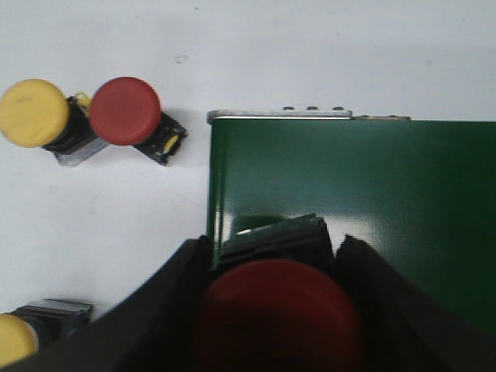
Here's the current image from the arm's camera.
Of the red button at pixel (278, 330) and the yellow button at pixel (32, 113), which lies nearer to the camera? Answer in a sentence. Comparing the red button at pixel (278, 330) with the yellow button at pixel (32, 113), the nearer to the camera is the red button.
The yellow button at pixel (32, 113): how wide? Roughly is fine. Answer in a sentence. The yellow button at pixel (32, 113) has a width of 4 cm.
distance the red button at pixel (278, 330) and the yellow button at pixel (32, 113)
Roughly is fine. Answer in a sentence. The actual distance between the red button at pixel (278, 330) and the yellow button at pixel (32, 113) is close to 20 cm.
